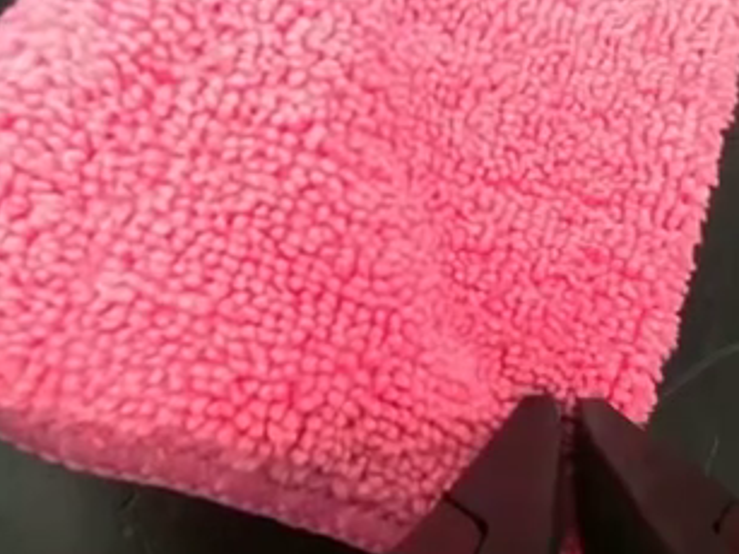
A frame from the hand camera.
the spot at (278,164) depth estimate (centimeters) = 10.3
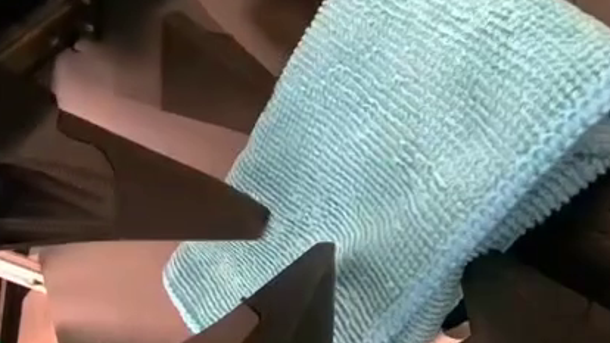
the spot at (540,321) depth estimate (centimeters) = 6.6
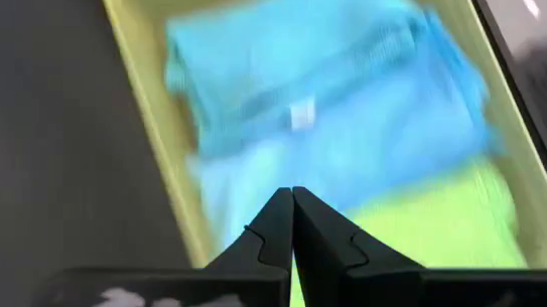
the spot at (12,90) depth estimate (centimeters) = 22.1
